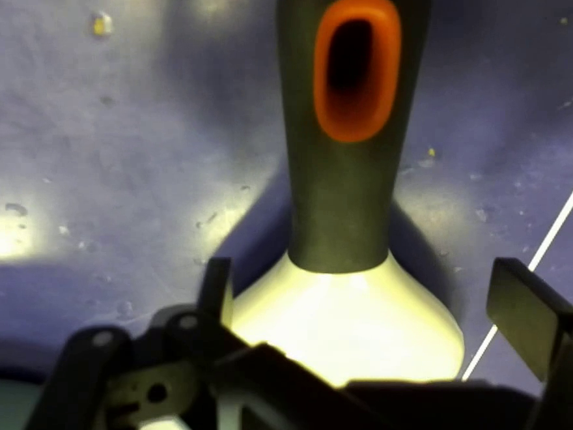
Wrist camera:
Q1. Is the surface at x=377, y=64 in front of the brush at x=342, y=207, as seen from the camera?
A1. Yes

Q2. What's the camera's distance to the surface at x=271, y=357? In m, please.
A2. It's about 0.094 meters away.

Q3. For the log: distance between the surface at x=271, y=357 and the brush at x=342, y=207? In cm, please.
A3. They're about 6.3 centimeters apart.

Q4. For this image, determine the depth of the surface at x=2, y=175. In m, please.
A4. Roughly 0.170 meters from the viewpoint.

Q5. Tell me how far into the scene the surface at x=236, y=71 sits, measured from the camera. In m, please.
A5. About 0.144 meters from the camera.

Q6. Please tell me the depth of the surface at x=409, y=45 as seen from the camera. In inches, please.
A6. Somewhere near 4.5 inches.

